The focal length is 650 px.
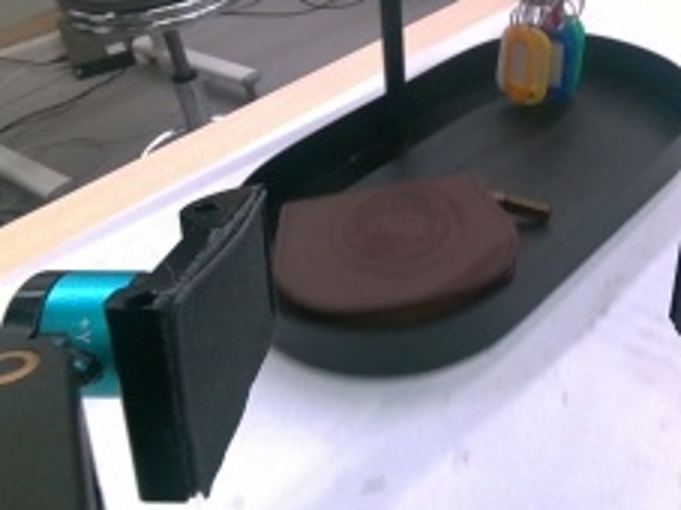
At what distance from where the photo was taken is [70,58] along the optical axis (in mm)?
2033

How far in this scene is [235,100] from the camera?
180.2 centimetres

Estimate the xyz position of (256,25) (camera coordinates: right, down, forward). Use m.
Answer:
(-0.273, -0.759, 2.161)

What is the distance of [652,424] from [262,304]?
0.193 m

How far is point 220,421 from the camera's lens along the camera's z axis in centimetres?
8.6

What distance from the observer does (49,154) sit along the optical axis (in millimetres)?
1713

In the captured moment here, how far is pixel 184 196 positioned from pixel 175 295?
0.322 metres

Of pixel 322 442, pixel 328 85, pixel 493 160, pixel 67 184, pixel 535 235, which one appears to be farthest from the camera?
pixel 67 184

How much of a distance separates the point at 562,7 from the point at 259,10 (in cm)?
205.5

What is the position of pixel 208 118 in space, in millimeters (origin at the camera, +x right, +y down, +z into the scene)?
(-252, -266, 1292)

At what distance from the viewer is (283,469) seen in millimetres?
247

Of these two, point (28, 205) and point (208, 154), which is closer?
point (208, 154)

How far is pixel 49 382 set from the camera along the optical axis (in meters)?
0.067

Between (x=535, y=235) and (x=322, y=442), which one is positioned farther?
(x=535, y=235)

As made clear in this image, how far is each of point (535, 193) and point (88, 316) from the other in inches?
11.58

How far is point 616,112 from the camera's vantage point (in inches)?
15.31

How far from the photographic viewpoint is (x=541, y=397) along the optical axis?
0.250 metres

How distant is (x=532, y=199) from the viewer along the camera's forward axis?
336 millimetres

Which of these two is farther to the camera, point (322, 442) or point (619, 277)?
point (619, 277)

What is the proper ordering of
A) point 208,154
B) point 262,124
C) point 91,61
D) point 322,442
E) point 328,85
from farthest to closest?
point 91,61 > point 328,85 > point 262,124 > point 208,154 > point 322,442

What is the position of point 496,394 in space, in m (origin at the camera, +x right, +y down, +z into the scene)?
(0.062, 0.055, 0.255)

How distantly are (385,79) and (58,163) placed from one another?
1.497 metres

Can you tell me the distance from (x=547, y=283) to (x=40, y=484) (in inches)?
9.88
